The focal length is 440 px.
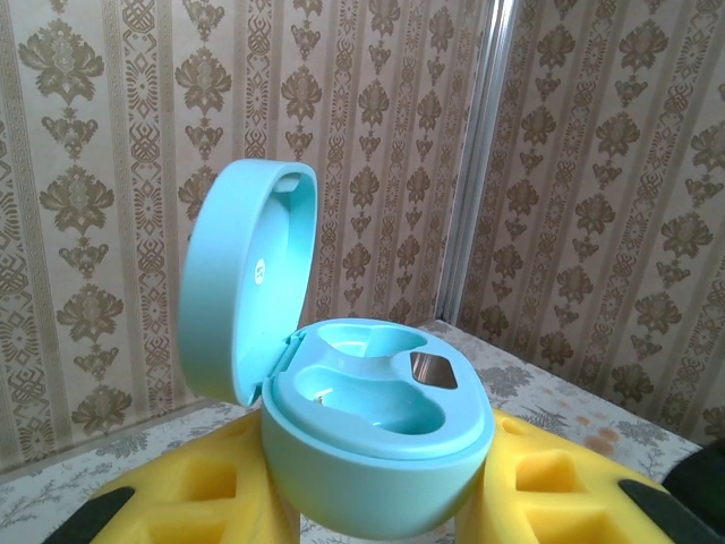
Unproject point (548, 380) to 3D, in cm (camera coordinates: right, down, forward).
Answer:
(32.9, 19.4, 79.2)

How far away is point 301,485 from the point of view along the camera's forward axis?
0.06m

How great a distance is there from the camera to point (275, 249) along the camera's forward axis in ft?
0.33

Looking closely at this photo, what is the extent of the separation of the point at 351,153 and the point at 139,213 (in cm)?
33.5

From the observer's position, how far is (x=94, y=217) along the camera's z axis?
0.49 m

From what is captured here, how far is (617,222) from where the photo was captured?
75.1 cm

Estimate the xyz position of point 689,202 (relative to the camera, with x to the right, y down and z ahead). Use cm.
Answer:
(49.8, -10.9, 67.3)

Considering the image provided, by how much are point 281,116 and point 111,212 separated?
9.92 inches

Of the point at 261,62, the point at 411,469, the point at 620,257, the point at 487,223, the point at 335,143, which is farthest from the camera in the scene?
the point at 487,223

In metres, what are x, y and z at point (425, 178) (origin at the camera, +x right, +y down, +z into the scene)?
(0.115, -0.183, 0.860)

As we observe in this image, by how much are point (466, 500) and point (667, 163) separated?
2.618 feet

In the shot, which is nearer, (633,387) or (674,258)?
(674,258)

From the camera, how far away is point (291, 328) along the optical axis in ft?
0.33

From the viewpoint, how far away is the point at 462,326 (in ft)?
3.38

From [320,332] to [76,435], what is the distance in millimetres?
608

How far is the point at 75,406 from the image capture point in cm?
54.0

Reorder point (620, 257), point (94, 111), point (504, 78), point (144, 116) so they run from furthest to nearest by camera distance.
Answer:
point (504, 78) > point (620, 257) > point (144, 116) > point (94, 111)

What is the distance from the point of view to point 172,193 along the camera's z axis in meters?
0.54

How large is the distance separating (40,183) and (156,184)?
115mm

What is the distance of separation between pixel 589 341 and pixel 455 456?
86.2 cm

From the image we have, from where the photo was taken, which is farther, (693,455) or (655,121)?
(655,121)

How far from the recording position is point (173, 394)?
629 mm
